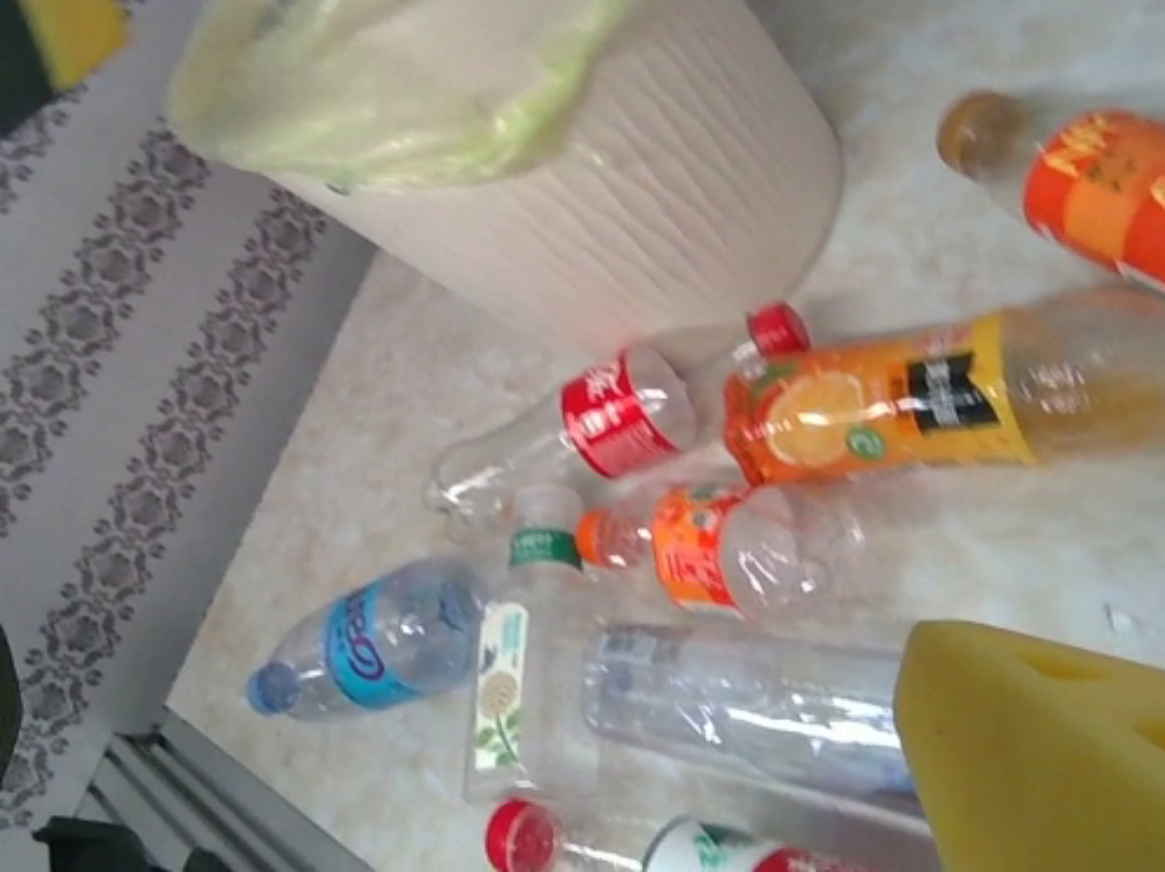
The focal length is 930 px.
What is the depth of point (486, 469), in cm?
53.4
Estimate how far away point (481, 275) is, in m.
0.480
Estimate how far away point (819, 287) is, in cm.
49.4
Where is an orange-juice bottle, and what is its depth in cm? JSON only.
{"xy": [1077, 373], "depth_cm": 32.3}
